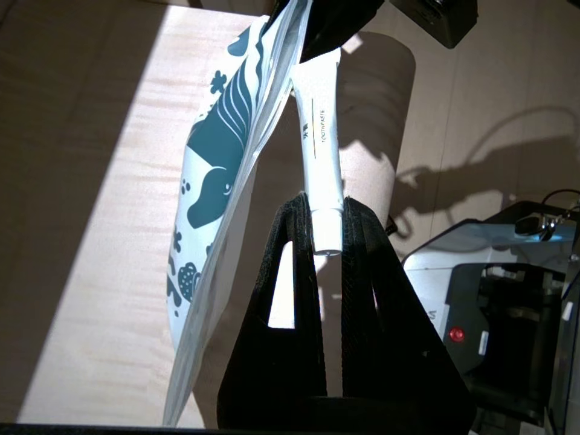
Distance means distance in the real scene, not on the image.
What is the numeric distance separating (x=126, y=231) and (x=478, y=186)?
0.980 m

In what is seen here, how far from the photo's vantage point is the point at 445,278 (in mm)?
757

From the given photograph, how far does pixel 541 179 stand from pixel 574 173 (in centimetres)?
9.0

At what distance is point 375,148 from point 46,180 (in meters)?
0.259

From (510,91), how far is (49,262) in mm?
1201

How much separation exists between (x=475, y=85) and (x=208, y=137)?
1.134 meters

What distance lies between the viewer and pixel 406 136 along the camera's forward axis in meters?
1.092

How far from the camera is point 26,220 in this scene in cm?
30.2

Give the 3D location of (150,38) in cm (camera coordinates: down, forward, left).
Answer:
(-15.2, 33.3, 12.0)

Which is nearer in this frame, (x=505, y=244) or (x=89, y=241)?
(x=89, y=241)

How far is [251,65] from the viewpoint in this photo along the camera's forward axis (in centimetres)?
17.2

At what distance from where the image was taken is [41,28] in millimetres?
347

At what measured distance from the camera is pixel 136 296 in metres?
0.278

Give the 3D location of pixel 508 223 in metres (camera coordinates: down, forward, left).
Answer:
(0.012, 0.782, -0.434)

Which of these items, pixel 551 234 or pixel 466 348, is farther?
pixel 466 348

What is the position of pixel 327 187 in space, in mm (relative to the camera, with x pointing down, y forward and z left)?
(-9, 118, -11)

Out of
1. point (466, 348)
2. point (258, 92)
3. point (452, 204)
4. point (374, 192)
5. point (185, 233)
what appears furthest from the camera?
point (452, 204)

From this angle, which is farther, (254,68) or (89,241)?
(89,241)

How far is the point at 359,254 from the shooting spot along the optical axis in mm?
99

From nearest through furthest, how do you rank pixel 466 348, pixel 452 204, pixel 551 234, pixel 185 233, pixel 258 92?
pixel 258 92
pixel 185 233
pixel 551 234
pixel 466 348
pixel 452 204

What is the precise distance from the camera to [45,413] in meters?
0.263

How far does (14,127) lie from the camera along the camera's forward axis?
324mm

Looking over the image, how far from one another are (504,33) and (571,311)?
99.9cm
